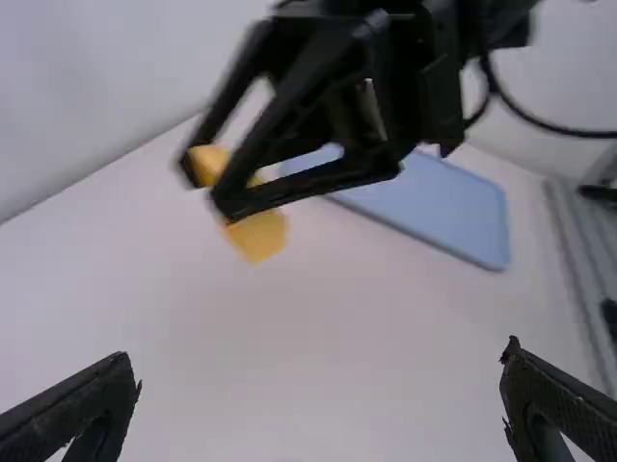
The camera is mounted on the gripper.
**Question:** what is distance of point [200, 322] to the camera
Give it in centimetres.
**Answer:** roughly 36.9 centimetres

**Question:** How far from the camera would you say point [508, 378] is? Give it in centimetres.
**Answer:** roughly 9.2 centimetres

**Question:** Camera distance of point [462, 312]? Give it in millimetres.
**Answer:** roughly 475 millimetres

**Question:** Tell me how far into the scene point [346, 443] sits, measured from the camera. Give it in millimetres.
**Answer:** roughly 321 millimetres

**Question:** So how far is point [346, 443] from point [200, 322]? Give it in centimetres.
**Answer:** roughly 17.5 centimetres

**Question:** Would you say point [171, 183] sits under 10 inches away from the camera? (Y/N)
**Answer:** N

